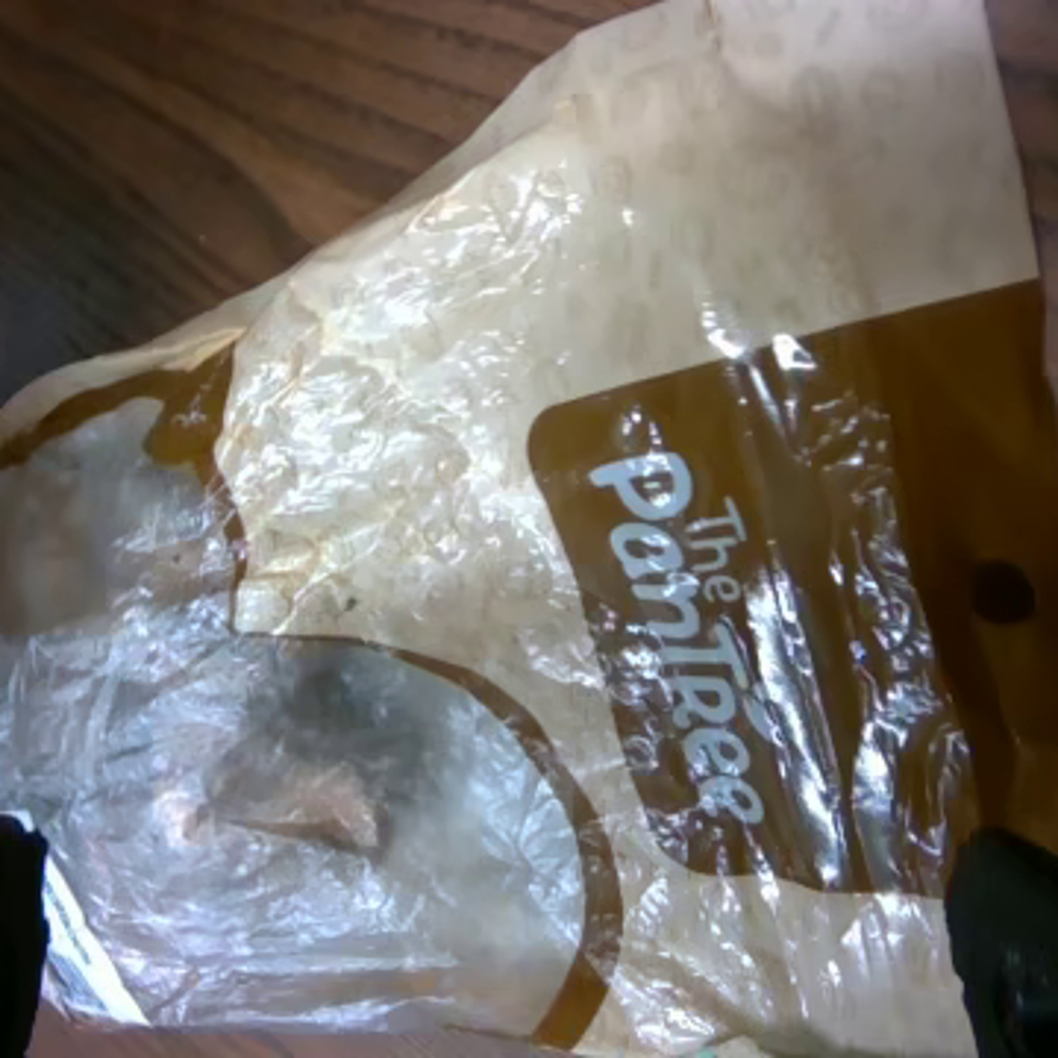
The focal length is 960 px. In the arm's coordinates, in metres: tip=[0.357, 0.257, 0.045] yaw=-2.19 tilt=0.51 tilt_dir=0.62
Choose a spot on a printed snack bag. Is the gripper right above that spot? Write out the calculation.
Printed snack bag: pixel (506, 612)
Where the gripper would land: (659, 712)
Error right in the picture ≈ -0.023 m
Error up in the picture ≈ 0.011 m
Picture right, in the arm's axes = (cos(yaw), sin(yaw)) = (cos(-2.19), sin(-2.19)) = (-0.580, -0.814)
Picture up, in the arm's axes = (-sin(yaw), cos(yaw)) = (0.814, -0.580)
Move = error right * picture right + error up * picture up = -0.023 * (-0.580, -0.814) + 0.011 * (0.814, -0.580) = (0.022, 0.012) m
New position = tip + move = (0.357, 0.257) + (0.022, 0.012) = (0.379, 0.269) m
Length of the move = sqrt(0.022^2 + 0.012^2) = 0.025 m
Lined up (within 0.02 m)? 0.025 >= 0.02, so no
